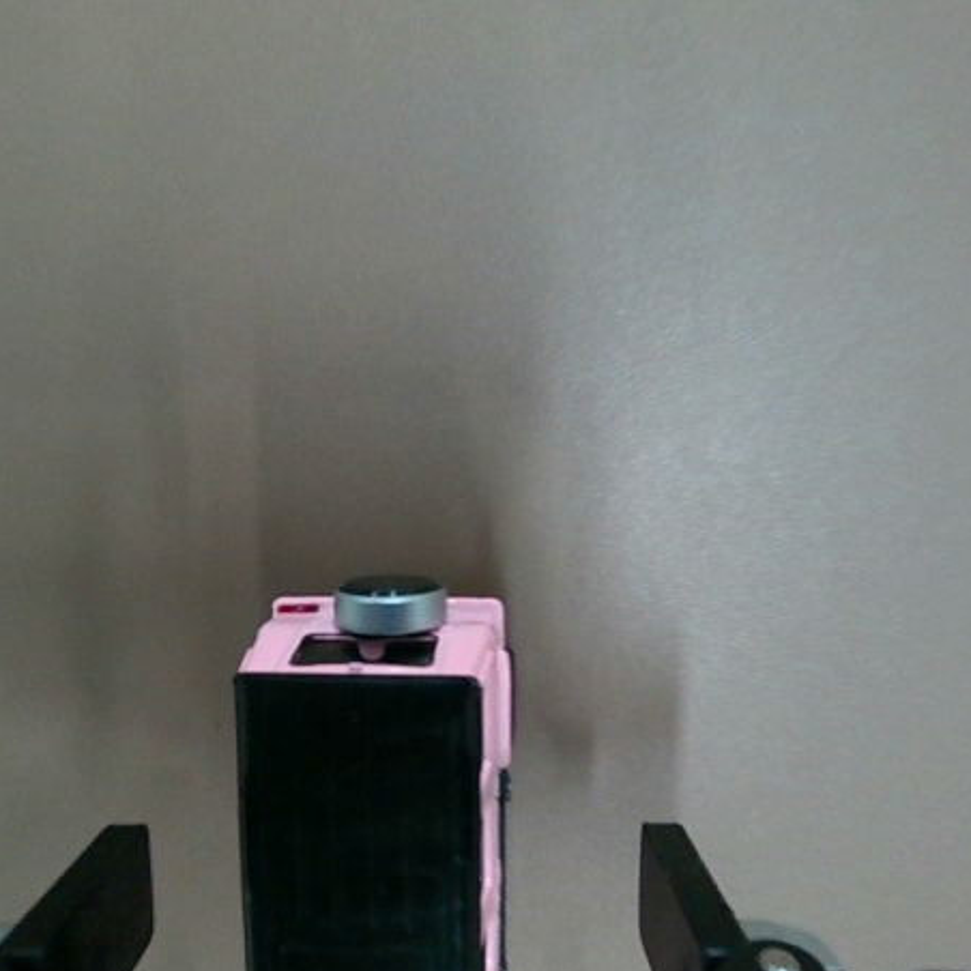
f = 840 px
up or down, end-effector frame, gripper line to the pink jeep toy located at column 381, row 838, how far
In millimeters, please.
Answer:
up 12 millimeters
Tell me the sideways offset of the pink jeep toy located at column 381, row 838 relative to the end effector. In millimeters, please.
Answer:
left 1 millimeter
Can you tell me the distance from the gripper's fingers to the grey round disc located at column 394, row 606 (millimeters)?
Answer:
roughly 50 millimeters
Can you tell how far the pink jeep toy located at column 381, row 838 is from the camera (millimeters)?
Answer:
roughly 138 millimeters
